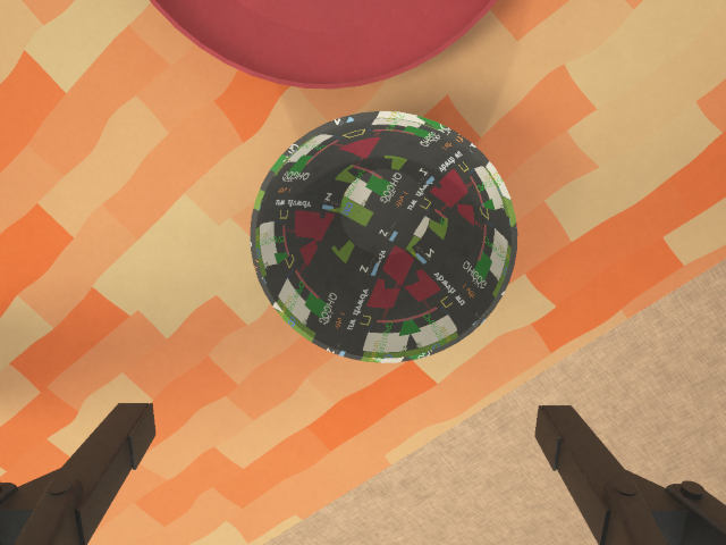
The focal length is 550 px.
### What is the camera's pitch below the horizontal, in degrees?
66 deg

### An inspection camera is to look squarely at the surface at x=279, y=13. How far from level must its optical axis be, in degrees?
90 deg

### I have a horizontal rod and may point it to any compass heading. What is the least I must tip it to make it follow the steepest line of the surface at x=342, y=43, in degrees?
26 deg

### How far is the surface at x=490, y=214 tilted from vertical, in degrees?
27 deg

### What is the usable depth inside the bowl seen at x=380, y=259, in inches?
2.4 inches

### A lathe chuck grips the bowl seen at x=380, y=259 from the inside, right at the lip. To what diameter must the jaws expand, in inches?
5.0 inches

